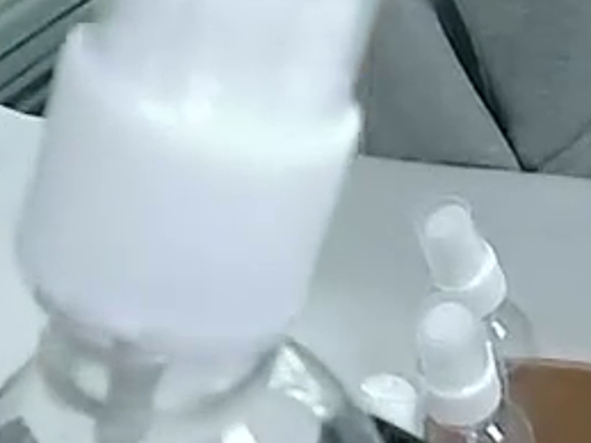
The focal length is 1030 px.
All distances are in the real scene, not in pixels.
The spot at (x=154, y=441) and the spot at (x=220, y=154) are 3.1 cm apart.
For the spot at (x=220, y=154) versus the spot at (x=480, y=160), the deeper object is the spot at (x=480, y=160).
The estimated distance from the spot at (x=484, y=270) to the spot at (x=208, y=437) is 24.2 cm.
Between the spot at (x=411, y=211) and the spot at (x=236, y=129), the object deeper in the scene is the spot at (x=411, y=211).
When the spot at (x=484, y=270) and the spot at (x=154, y=441) are compared by camera distance, the farther is the spot at (x=484, y=270).
The camera sees the spot at (x=208, y=437) at a depth of 9.4 cm.
